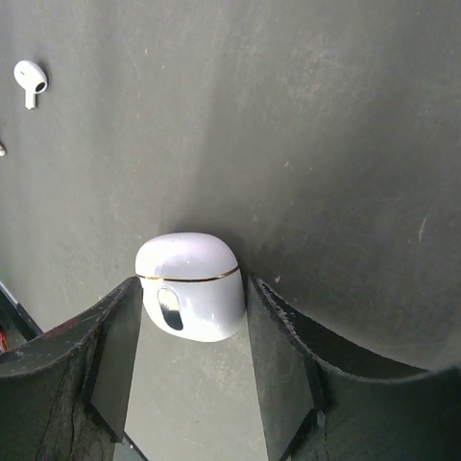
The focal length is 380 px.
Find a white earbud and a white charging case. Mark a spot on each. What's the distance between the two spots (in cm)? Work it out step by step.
White earbud: pixel (30, 76), depth: about 21.3 cm
White charging case: pixel (188, 273), depth: about 14.7 cm
Offset across the image: about 14.1 cm
Depth offset = 21.3 - 14.7 = 6.6 cm
Total distance = sqrt(offset across the image^2 + depth offset^2) = sqrt(14.1^2 + 6.6^2) = 15.6 cm
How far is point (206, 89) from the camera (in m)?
0.14
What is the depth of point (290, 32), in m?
0.11
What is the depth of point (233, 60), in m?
0.13
